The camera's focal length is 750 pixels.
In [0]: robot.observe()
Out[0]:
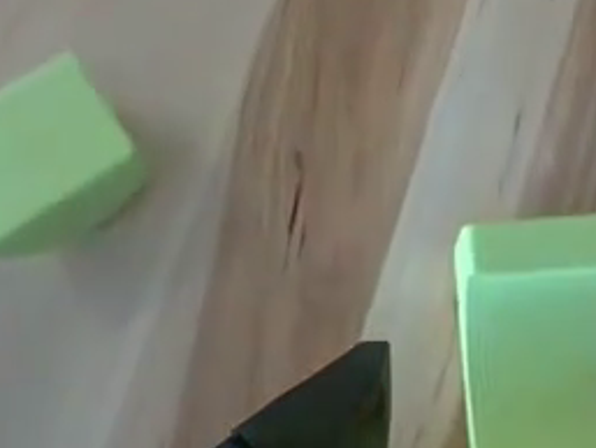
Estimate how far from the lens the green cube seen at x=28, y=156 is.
6.7 inches
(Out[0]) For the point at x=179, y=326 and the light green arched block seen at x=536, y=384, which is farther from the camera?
the point at x=179, y=326
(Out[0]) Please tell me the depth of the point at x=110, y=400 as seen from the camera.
6.8 inches
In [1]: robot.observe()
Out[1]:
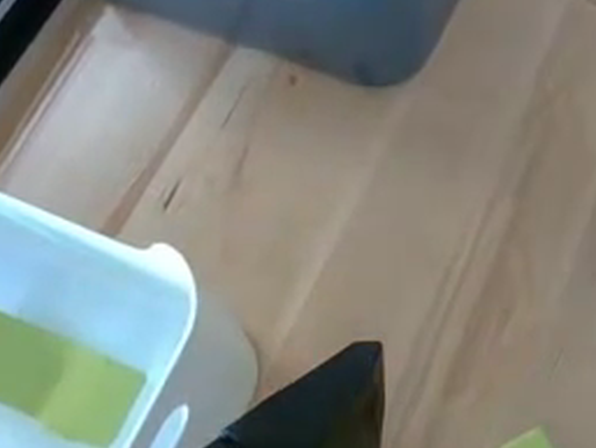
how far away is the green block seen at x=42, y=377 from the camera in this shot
11.9 inches
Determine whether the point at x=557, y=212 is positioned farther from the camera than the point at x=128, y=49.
no
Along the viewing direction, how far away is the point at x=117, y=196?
13.7 inches
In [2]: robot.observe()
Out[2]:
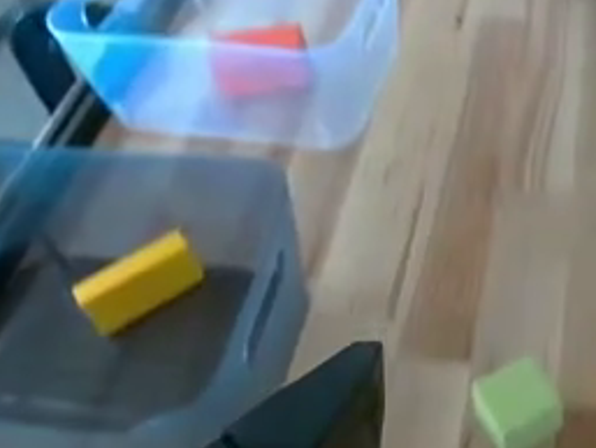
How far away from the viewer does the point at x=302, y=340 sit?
15.9 inches
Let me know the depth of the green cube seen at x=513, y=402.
12.5 inches
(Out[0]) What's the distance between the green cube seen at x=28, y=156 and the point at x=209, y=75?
1.7 inches
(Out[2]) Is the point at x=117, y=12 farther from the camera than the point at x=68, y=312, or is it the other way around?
the point at x=117, y=12
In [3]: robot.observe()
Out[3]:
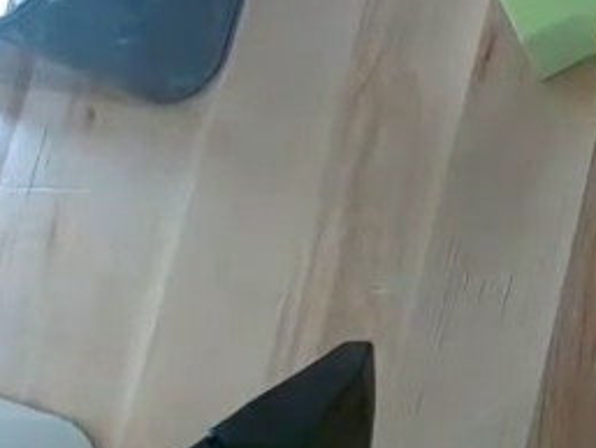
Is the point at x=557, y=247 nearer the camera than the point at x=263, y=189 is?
yes
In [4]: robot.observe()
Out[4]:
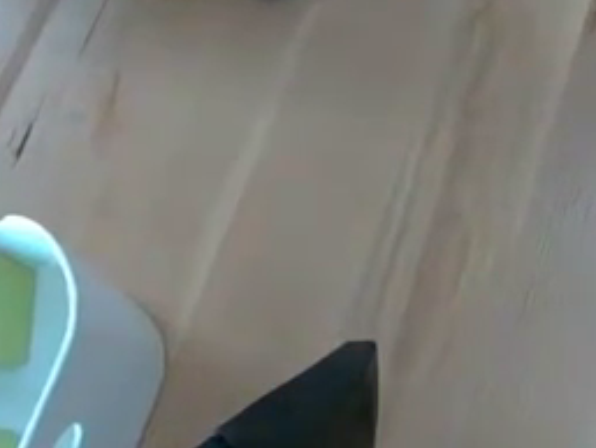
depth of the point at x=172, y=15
11.1 inches
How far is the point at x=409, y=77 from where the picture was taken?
10.3 inches
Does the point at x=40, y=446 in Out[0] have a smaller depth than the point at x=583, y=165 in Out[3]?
yes
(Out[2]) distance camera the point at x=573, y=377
13.7 inches
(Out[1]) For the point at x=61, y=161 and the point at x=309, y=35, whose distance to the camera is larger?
the point at x=61, y=161
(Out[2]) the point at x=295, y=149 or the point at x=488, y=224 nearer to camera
the point at x=488, y=224
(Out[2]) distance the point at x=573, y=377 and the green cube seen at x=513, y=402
2.0 inches
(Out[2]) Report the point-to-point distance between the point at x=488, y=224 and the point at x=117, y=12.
12.3 inches
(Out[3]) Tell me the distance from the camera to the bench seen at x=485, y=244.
8.9 inches
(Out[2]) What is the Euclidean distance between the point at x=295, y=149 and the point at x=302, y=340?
5.8 inches
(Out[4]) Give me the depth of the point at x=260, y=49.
10.8 inches
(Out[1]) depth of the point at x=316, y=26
11.9 inches
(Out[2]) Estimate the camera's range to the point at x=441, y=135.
18.9 inches
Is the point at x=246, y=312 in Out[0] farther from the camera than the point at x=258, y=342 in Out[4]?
no
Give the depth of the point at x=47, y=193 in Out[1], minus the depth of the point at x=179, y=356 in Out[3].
3.6 inches
